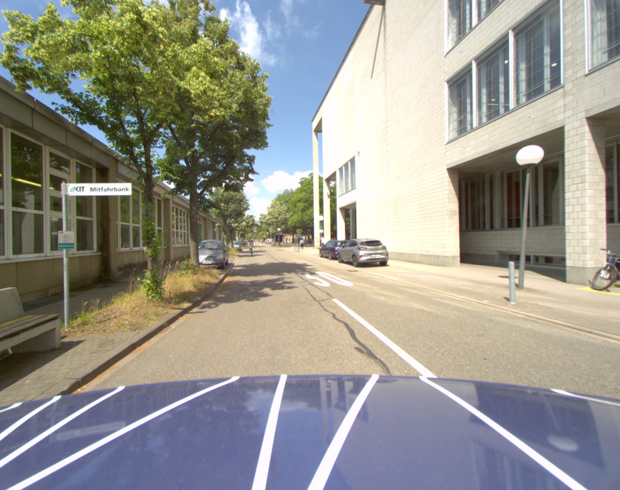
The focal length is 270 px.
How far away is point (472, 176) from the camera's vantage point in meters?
14.6

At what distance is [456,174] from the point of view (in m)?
13.7

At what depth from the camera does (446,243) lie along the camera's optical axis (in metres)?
13.8

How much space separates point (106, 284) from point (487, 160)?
15.6 meters

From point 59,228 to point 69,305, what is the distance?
2.85 metres

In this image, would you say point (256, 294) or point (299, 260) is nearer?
point (256, 294)

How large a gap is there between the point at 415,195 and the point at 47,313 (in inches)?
644

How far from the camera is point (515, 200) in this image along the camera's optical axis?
570 inches

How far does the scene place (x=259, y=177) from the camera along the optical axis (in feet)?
35.4

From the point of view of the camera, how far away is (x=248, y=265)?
1734 centimetres

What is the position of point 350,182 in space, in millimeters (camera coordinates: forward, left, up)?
(26133, -3649, 5977)

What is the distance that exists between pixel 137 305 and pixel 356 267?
11229 millimetres

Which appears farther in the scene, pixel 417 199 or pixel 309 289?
pixel 417 199

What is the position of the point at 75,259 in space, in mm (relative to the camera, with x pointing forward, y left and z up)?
(8054, 7612, -475)

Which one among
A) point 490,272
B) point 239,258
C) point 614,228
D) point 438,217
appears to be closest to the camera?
point 614,228

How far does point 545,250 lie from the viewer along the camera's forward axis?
476 inches

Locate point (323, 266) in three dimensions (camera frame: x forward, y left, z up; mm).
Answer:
(17813, -781, -1355)

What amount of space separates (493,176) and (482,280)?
6452mm

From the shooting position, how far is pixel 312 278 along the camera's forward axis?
12127 mm

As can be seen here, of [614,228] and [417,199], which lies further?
[417,199]

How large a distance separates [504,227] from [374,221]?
8.31 meters

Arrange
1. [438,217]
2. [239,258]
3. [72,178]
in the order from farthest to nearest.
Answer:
[239,258]
[438,217]
[72,178]

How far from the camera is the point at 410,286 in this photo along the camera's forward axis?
9.96 m
